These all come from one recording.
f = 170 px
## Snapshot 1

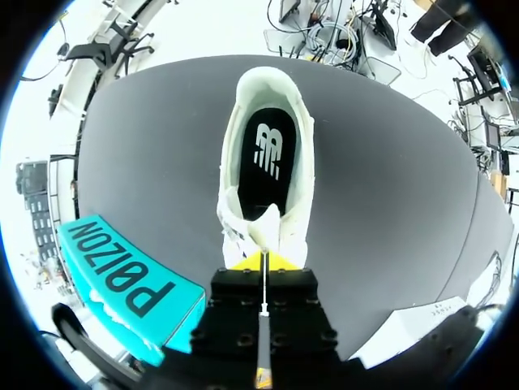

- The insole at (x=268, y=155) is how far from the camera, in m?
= 0.180
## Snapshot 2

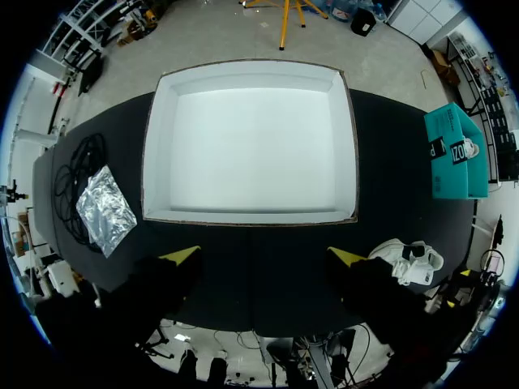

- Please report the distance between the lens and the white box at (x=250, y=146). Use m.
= 0.349
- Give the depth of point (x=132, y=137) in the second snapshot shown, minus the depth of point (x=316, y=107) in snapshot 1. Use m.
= 0.147
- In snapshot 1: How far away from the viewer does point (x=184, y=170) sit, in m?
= 0.248
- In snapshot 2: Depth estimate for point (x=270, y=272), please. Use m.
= 0.357
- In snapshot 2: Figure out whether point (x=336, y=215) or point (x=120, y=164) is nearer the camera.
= point (x=336, y=215)
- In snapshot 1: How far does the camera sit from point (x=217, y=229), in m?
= 0.247
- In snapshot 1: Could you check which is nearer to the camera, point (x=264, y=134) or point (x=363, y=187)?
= point (x=264, y=134)
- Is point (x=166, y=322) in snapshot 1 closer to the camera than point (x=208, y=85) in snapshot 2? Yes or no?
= Yes.
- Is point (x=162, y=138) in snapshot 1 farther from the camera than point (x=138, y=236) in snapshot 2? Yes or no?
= No.
